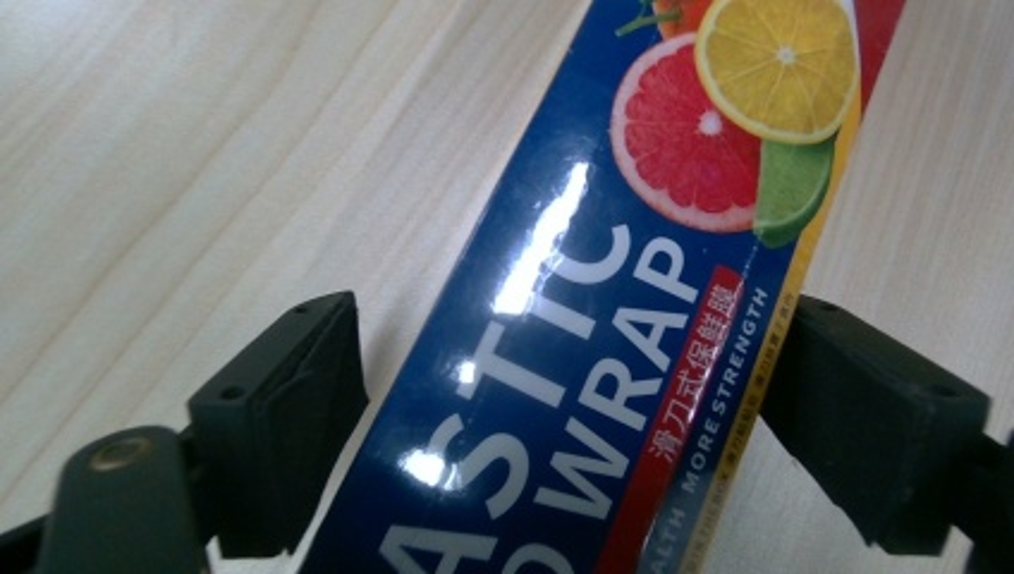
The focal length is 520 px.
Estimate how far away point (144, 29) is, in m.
0.128
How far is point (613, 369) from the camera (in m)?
0.073
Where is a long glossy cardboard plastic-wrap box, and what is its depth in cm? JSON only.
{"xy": [553, 446], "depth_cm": 7.1}
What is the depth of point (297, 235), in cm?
12.4
